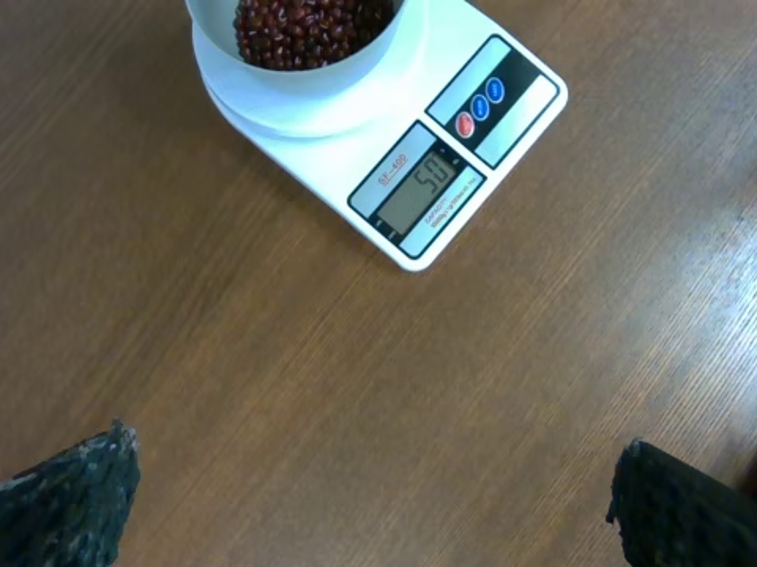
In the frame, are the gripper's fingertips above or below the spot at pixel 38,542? Above.
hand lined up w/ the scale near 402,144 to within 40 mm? Yes.
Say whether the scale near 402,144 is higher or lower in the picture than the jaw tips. Higher.
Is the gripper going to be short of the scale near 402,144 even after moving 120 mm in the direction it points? Yes.
